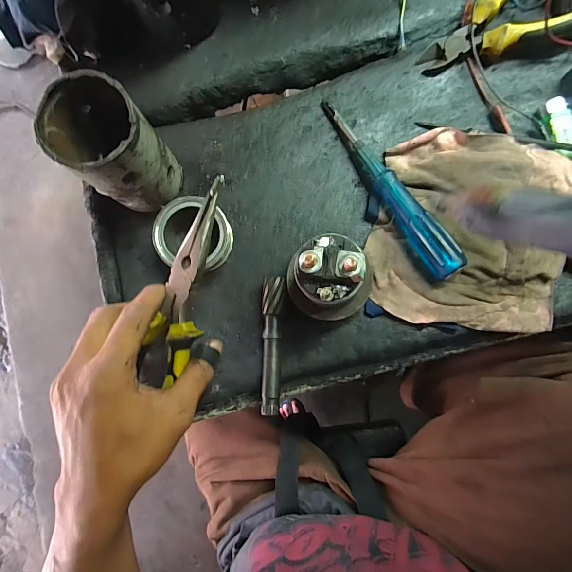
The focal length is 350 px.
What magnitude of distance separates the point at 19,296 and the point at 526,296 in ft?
5.004

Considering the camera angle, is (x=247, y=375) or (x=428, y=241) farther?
(x=247, y=375)

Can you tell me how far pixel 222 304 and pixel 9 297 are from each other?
1320 millimetres

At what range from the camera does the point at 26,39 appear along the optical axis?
0.339 metres

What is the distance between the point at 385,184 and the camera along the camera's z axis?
0.992 ft

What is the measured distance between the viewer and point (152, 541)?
1133mm

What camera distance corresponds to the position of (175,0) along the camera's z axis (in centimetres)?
29.7

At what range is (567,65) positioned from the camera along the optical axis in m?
0.308

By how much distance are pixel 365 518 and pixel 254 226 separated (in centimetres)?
35.5

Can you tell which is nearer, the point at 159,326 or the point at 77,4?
the point at 159,326

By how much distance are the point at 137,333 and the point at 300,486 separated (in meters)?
0.364

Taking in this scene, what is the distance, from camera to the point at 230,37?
34.2 centimetres

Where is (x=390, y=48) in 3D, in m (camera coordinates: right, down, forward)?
(0.101, -0.228, 0.336)

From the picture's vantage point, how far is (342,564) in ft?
1.021

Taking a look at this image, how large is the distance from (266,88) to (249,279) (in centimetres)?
19.9

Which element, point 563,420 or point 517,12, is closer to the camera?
point 563,420

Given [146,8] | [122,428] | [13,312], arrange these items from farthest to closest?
[13,312] > [146,8] > [122,428]

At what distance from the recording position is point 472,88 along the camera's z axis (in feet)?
1.049

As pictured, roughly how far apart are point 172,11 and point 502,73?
29.8 cm

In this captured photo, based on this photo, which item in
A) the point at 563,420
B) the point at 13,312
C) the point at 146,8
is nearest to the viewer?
the point at 563,420

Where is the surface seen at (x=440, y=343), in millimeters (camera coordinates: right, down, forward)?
(139, 52, 314)

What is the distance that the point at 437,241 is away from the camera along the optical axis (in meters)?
0.282

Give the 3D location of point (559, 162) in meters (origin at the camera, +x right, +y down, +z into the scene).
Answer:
(0.226, -0.102, 0.289)
